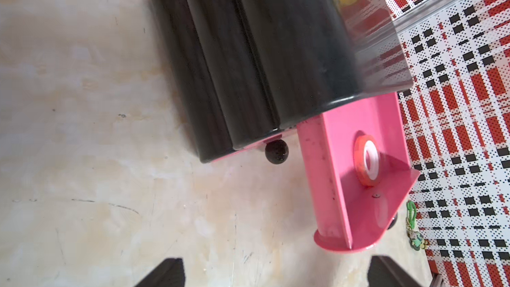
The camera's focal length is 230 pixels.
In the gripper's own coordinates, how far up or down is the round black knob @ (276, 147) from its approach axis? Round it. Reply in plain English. The gripper should go 5 centimeters down.
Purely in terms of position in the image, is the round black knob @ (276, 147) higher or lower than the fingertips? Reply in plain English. In the image, the round black knob @ (276, 147) appears higher than the fingertips.
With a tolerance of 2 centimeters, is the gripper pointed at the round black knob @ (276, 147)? no
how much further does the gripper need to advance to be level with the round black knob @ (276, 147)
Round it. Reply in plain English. That'd be 19 centimeters.
